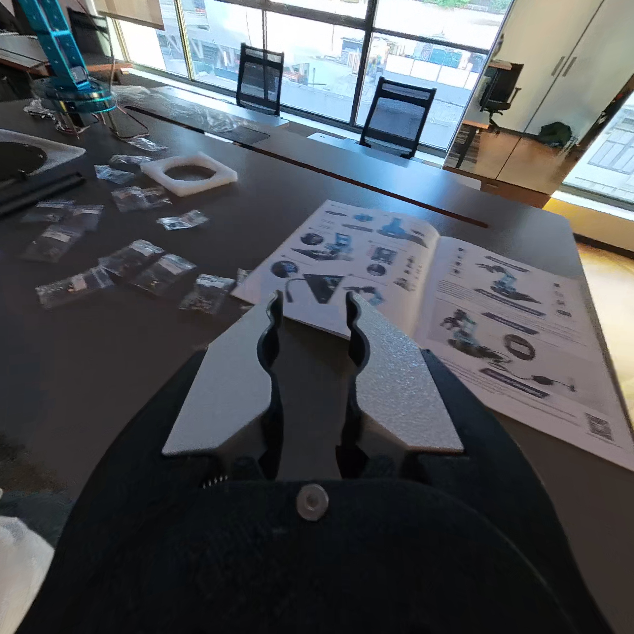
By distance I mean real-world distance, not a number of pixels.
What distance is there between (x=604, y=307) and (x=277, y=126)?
288.8 cm

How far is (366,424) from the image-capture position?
0.069 meters

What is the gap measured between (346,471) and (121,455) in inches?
6.93

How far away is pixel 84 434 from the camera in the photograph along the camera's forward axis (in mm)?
197

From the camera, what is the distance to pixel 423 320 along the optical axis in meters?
0.311

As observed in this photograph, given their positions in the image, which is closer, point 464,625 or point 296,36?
point 464,625

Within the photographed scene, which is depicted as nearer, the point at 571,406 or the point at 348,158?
the point at 571,406

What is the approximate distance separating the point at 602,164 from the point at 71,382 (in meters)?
4.042

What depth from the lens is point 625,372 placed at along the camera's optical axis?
1.690 metres

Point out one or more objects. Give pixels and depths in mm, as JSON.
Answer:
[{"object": "open illustrated booklet", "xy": [446, 291], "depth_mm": 347}]

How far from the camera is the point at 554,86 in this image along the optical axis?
6.382 feet

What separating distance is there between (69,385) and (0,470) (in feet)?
0.203

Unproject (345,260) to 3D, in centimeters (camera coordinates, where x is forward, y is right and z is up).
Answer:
(35.9, 3.9, 7.6)

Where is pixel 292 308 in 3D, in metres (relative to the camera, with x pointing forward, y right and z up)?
(0.296, -0.028, 0.009)

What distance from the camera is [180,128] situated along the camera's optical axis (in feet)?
2.058

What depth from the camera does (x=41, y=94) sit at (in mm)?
472

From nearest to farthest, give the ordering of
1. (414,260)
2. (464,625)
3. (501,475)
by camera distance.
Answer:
1. (464,625)
2. (501,475)
3. (414,260)

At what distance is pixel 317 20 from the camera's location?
9.108 ft
